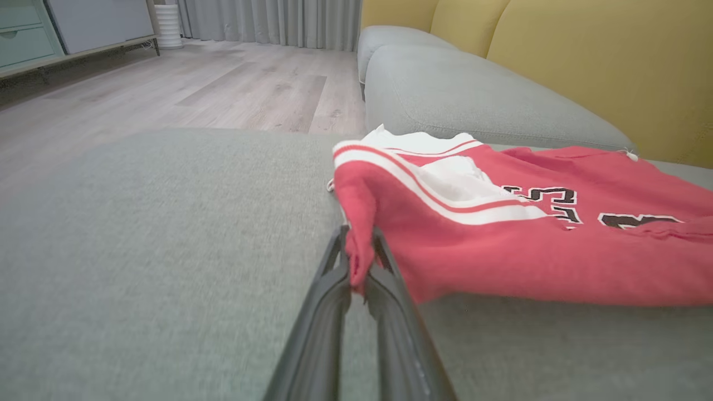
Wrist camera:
Which is farther out, the red garment at (501,262) or the surface at (394,58)?
the surface at (394,58)
Length of the straight line joining the surface at (394,58) and the red garment at (501,262)?
about 1.09 metres
How far away from the viewer does the surface at (528,279) sit?
about 0.13 metres
From the camera, how far is the surface at (298,17)?
about 2.98 metres
Say the depth of the surface at (316,53).
about 2.88 metres
From where the camera is, is the surface at (397,328) the more distant one compared to the surface at (305,31)?
nope
From where this photo was taken, how far away is the surface at (369,52)?
about 1.55 metres
How distant is the surface at (298,17) from the surface at (369,52)?
about 2.04 metres
